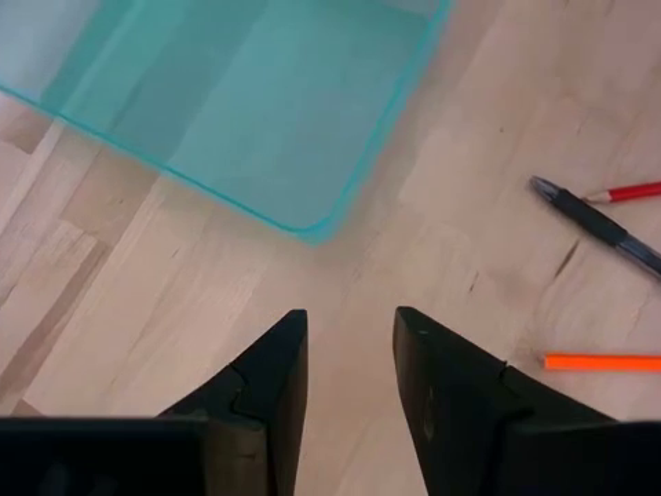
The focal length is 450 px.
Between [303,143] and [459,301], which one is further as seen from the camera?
[303,143]

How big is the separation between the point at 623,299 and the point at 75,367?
315 mm

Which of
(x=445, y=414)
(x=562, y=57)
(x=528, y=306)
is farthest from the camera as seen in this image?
(x=562, y=57)

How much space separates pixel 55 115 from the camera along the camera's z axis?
0.965ft

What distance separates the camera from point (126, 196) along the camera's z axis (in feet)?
0.927

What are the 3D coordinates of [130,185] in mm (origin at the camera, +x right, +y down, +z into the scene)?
(-132, -41, 284)

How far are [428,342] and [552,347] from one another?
190mm

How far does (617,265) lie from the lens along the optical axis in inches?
9.81

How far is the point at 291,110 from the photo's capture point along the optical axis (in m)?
0.286

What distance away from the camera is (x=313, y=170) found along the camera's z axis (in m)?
0.276

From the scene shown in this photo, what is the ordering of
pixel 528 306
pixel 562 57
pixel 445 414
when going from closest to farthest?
pixel 445 414 → pixel 528 306 → pixel 562 57

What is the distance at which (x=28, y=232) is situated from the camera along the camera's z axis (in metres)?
0.283

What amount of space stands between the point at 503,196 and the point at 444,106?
0.066m

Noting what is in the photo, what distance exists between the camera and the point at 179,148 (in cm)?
28.6

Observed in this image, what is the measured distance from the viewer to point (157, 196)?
11.05 inches

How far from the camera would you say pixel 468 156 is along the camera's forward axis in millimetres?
270

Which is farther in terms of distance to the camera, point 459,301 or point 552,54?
point 552,54

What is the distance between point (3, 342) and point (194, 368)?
0.130 metres

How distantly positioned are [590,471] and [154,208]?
0.277 metres

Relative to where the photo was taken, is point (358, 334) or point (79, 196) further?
point (79, 196)

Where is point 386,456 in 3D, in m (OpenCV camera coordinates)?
(0.029, 0.111, 0.237)

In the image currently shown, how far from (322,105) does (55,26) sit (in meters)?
0.209

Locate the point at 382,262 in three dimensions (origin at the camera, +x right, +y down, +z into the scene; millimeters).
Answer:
(29, 8, 260)
